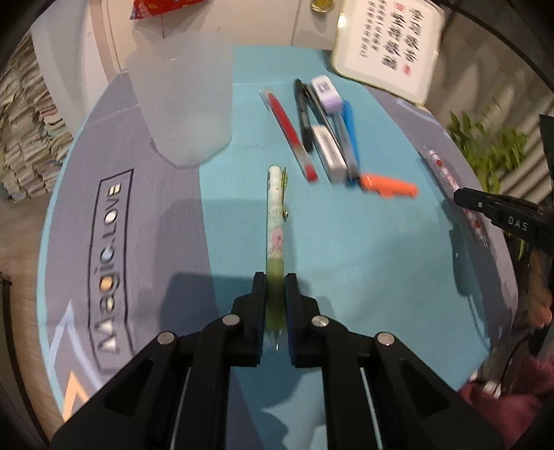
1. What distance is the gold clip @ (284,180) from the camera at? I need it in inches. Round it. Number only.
6
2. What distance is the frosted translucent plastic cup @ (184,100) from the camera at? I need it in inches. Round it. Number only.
4
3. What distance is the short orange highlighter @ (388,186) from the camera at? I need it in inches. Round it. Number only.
7
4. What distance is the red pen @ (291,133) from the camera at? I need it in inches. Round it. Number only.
7
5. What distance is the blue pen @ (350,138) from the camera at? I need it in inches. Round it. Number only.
7
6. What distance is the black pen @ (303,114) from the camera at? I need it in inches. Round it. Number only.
8
